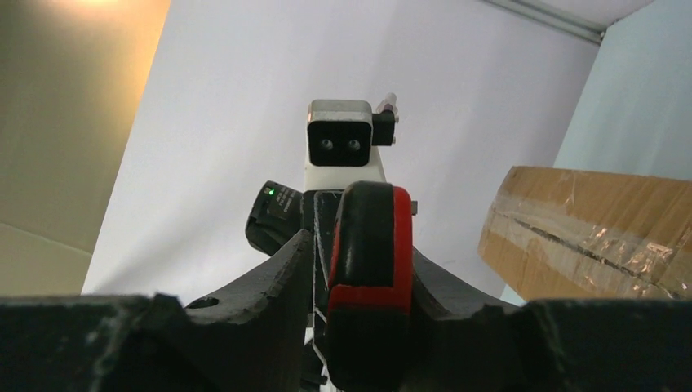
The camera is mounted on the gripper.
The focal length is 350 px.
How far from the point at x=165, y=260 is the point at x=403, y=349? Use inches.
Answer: Looks like 35.4 inches.
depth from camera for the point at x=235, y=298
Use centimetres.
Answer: That's 7.9 centimetres.
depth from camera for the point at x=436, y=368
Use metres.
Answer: The point at x=436, y=368 sits about 0.068 metres away.
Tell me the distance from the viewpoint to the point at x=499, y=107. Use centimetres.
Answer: Somewhere near 82.2 centimetres.
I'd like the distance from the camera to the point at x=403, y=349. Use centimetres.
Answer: Looks like 8.2 centimetres.
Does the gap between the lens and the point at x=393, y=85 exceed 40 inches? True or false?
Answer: False.
